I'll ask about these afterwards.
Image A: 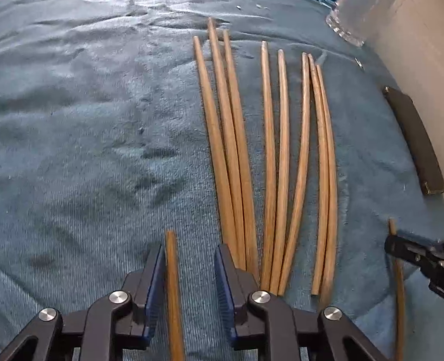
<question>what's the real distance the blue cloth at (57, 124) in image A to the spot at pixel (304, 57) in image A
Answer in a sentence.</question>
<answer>Between the blue cloth at (57, 124) in image A and the spot at pixel (304, 57) in image A, the distance is 9.8 in.</answer>
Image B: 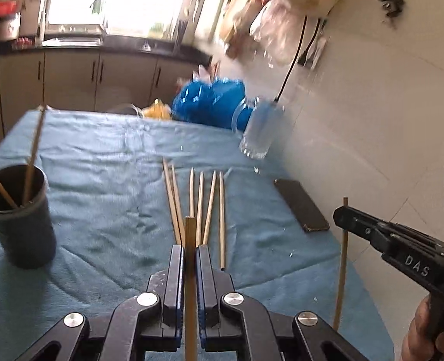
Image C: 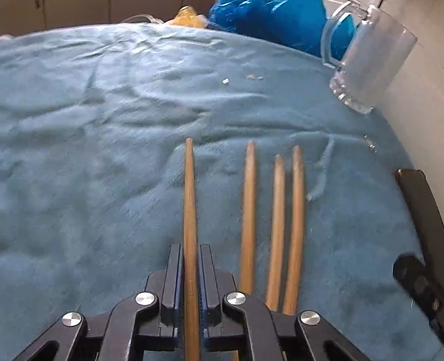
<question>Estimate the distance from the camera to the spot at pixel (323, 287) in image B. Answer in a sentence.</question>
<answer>The z-distance from the camera to the spot at pixel (323, 287) in image B is 13.5 in.</answer>
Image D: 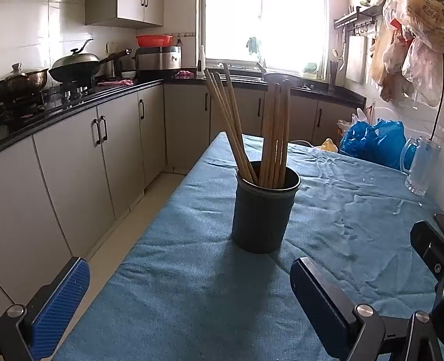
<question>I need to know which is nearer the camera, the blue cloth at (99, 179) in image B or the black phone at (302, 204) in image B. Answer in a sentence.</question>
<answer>Measured from the camera, the closer of the blue cloth at (99, 179) in image B and the black phone at (302, 204) in image B is the blue cloth.</answer>
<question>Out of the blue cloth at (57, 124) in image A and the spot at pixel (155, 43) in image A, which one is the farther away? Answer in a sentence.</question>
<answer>Depth comparison of the blue cloth at (57, 124) in image A and the spot at pixel (155, 43) in image A: the farther is the spot at pixel (155, 43) in image A.</answer>
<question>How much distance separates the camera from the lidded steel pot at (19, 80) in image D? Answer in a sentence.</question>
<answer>In camera coordinates, the lidded steel pot at (19, 80) in image D has a depth of 24.4 in.</answer>
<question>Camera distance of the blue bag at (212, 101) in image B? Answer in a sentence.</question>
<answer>The distance from the camera to the blue bag at (212, 101) in image B is 33.7 in.</answer>
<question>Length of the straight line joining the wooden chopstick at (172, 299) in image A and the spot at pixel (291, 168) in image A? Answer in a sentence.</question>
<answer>The spot at pixel (291, 168) in image A lies at a distance from the wooden chopstick at (172, 299) in image A of about 4.6 in.</answer>
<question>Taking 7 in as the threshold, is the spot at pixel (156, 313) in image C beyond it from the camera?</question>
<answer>no</answer>
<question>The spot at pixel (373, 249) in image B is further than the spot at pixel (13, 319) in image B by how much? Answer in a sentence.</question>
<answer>From the viewpoint, the spot at pixel (373, 249) in image B is farther than the spot at pixel (13, 319) in image B by approximately 13.4 in.</answer>
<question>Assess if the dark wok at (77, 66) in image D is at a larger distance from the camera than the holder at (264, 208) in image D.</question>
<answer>yes</answer>
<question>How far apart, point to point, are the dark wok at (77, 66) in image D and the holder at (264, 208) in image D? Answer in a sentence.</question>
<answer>As the crow flies, the dark wok at (77, 66) in image D to the holder at (264, 208) in image D is 47.9 in.</answer>
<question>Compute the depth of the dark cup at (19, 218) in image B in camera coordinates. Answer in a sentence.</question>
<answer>The dark cup at (19, 218) in image B appears at a camera distance of 6.2 in.</answer>
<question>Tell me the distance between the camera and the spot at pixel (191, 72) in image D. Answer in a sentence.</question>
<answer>The distance from the camera to the spot at pixel (191, 72) in image D is 74.4 in.</answer>
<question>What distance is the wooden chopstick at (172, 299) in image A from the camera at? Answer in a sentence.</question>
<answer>Along the camera's viewing axis, the wooden chopstick at (172, 299) in image A is 4.5 in out.</answer>
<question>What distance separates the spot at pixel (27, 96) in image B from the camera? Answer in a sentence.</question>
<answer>Seen from the camera, the spot at pixel (27, 96) in image B lies at a depth of 43.2 in.</answer>
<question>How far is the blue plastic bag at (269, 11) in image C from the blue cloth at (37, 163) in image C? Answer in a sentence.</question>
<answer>The segment joining the blue plastic bag at (269, 11) in image C and the blue cloth at (37, 163) in image C has a length of 21.9 in.</answer>
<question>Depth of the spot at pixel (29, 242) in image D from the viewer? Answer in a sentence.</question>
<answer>The camera depth at the spot at pixel (29, 242) in image D is 25.9 in.</answer>
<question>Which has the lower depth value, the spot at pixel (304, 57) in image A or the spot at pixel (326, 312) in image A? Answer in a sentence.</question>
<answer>Comparing how far the spot at pixel (304, 57) in image A and the spot at pixel (326, 312) in image A are from the camera, the nearer is the spot at pixel (326, 312) in image A.</answer>
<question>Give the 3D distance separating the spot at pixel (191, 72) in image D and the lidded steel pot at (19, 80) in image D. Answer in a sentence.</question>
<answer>The 3D distance between the spot at pixel (191, 72) in image D and the lidded steel pot at (19, 80) in image D comes to 57.9 in.</answer>
